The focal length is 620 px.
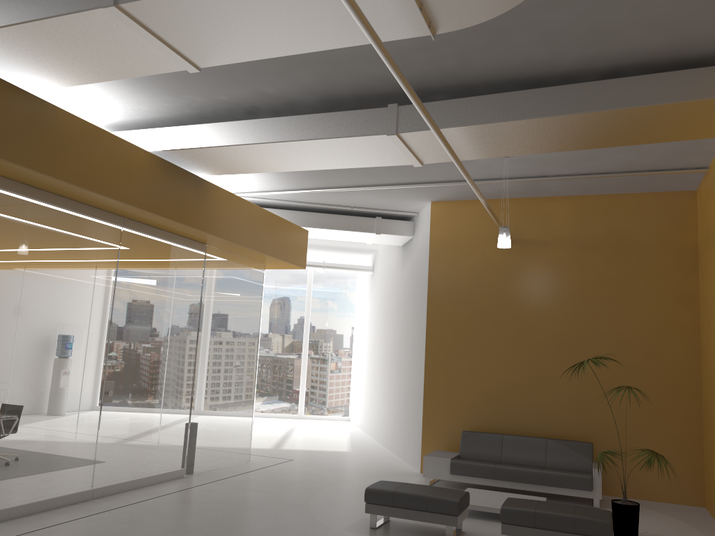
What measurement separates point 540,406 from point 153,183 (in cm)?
644

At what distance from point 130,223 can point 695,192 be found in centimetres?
796

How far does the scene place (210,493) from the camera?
25.1 ft

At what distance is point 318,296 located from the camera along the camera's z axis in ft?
59.8

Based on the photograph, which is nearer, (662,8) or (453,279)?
(662,8)

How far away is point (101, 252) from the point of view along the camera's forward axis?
23.5 feet

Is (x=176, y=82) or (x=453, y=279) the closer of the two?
(x=176, y=82)

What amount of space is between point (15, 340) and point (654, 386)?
8240 millimetres

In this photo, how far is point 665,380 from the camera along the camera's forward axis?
8.92 metres

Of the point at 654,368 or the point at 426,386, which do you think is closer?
the point at 654,368

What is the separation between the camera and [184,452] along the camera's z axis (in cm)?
860

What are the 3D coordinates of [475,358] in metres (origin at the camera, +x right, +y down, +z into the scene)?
(1.90, 1.45, 9.94)

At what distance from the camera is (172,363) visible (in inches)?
329

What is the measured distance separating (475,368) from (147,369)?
500 centimetres

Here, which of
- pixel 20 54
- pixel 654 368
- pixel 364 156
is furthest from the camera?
pixel 654 368

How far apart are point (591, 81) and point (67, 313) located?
232 inches

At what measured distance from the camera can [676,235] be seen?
9.17 m

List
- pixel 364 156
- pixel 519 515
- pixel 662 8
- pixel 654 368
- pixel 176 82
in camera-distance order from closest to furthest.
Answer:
1. pixel 662 8
2. pixel 519 515
3. pixel 176 82
4. pixel 364 156
5. pixel 654 368

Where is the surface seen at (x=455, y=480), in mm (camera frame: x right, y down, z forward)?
(1386, 3004, 8747)

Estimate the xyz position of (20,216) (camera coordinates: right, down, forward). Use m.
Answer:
(-3.36, -0.52, 6.17)

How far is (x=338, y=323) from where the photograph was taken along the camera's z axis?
1822 centimetres

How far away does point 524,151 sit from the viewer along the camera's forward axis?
21.8ft

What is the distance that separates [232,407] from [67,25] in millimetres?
6418
